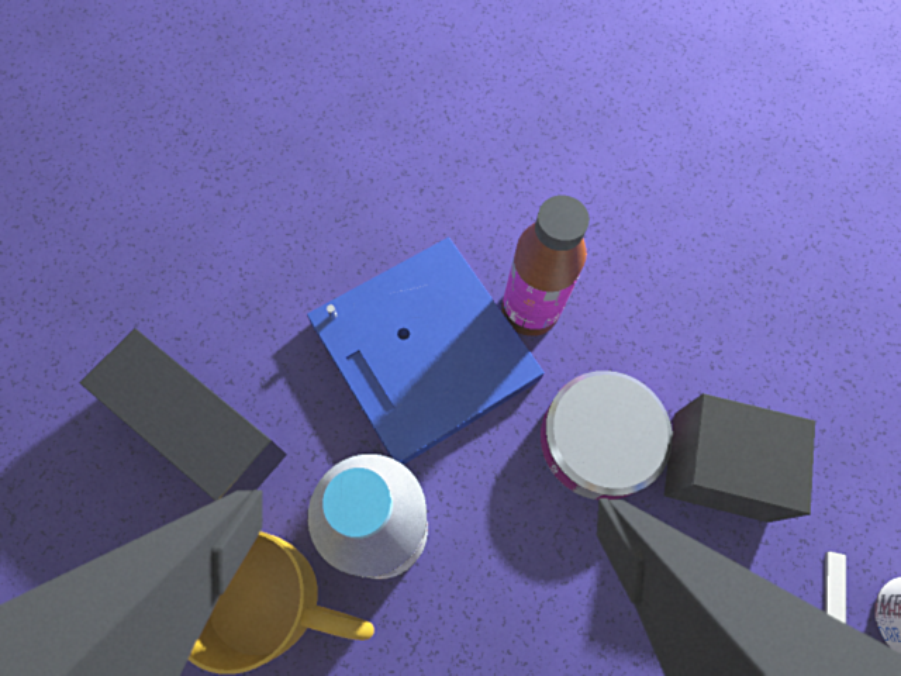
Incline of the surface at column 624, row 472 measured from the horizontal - 0°
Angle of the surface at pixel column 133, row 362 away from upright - 90°
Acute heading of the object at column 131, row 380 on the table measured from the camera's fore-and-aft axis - 57°
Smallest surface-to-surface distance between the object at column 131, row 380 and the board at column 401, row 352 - 6.0 cm
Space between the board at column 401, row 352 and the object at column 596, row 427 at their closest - 1.7 cm
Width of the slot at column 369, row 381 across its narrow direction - 1.1 cm
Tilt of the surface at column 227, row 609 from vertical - 90°
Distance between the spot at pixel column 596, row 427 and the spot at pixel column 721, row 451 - 7.9 cm
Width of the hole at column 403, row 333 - 1.0 cm
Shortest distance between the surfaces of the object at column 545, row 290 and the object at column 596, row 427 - 4.6 cm
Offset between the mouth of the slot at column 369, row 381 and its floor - 0.4 cm
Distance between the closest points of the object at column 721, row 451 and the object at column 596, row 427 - 0.8 cm
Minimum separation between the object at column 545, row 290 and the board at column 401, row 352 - 0.4 cm
